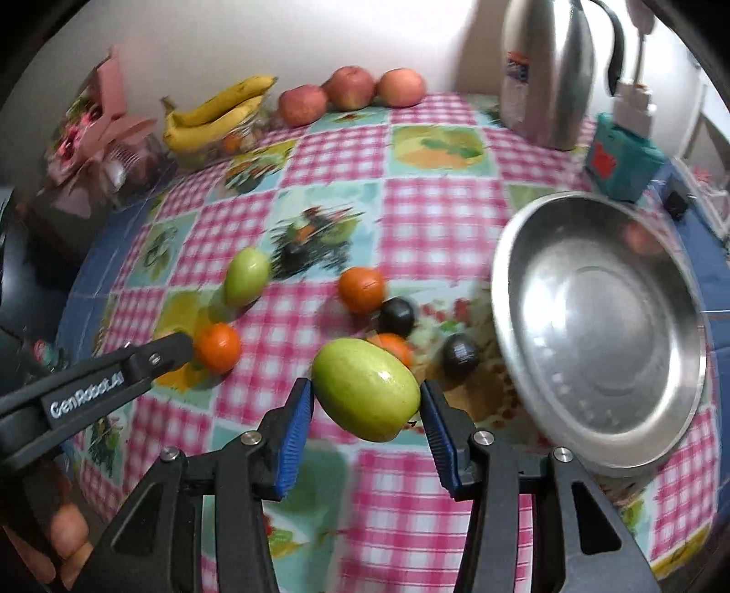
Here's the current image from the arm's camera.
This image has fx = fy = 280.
> Tell me how far it is between the surface at <300, 139> and the surface at <492, 372>.
A. 15 inches
B. 8 inches
C. 4 inches
A
> Q: distance between the surface at <167, 433> and the surface at <308, 129>?
A. 8 inches
B. 12 inches
C. 17 inches
D. 6 inches
C
> Give me the depth of the surface at <300, 139>.
A. 29 inches
B. 13 inches
B
> closer to camera: the surface at <519, 377> or the surface at <591, 267>?
A. the surface at <519, 377>
B. the surface at <591, 267>
A
> How far off is the surface at <167, 433> from whoever took this picture?
A. 2 inches
B. 4 inches
C. 8 inches
C
